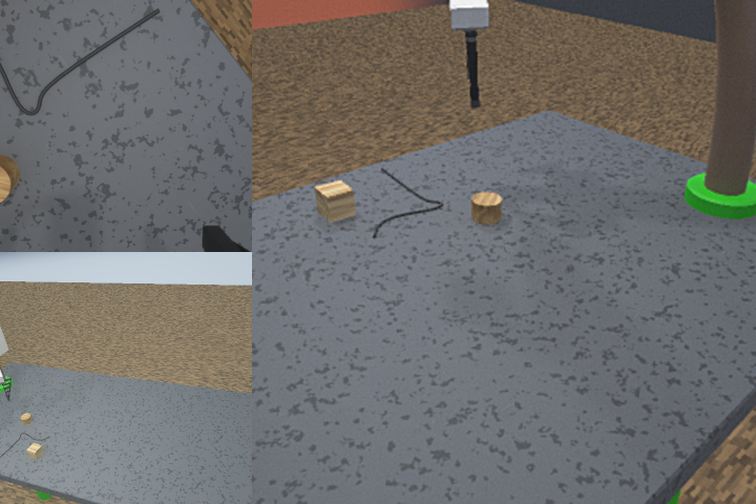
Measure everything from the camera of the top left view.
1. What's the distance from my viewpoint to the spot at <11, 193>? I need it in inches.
8.9in
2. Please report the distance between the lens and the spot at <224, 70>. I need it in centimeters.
22.4cm
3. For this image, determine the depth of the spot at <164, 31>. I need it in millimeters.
215mm
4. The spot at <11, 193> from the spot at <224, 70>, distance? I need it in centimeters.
20.4cm
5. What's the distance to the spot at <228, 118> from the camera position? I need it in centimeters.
23.1cm
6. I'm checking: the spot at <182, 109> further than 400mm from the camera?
no
